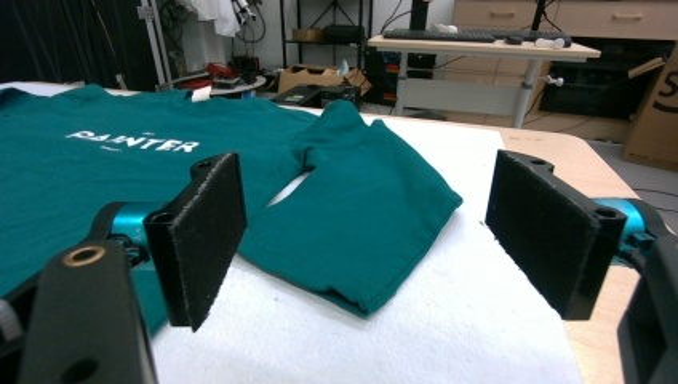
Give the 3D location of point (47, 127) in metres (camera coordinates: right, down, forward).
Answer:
(-0.318, -0.070, 0.377)

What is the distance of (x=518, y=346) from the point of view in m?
0.15

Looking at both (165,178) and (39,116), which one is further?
(39,116)

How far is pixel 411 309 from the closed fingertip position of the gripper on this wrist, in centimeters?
8.1

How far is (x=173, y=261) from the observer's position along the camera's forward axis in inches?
2.93

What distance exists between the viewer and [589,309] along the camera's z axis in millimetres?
81

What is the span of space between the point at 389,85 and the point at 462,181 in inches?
95.33

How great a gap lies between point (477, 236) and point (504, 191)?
124 millimetres

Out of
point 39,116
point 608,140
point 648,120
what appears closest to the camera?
point 39,116

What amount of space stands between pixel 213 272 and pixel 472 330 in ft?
0.41

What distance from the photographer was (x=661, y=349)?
0.202 ft

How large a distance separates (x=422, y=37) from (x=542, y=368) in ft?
5.27

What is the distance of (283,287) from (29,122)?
1.286 feet

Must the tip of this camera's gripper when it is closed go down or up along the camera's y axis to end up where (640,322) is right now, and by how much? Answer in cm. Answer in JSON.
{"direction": "down", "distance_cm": 1.9}

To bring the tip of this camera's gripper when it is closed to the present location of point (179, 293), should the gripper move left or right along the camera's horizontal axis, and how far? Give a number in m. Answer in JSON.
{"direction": "left", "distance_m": 0.044}

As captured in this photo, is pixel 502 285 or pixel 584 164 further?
pixel 584 164

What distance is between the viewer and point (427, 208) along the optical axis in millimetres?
233

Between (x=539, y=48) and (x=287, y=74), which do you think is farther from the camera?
(x=287, y=74)

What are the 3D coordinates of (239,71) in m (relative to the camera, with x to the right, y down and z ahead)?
(-0.886, -1.072, 3.090)

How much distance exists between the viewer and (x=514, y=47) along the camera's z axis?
1396 millimetres

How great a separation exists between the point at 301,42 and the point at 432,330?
3.21 m

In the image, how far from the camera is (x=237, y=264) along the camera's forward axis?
0.20 m

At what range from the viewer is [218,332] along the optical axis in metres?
0.16

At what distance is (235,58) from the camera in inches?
121.12

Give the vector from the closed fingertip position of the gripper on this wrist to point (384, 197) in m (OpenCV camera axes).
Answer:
(0.026, -0.002, 0.149)

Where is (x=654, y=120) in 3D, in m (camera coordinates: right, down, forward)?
(1.744, -0.390, 1.904)

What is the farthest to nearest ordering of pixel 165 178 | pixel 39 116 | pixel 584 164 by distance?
pixel 39 116, pixel 584 164, pixel 165 178
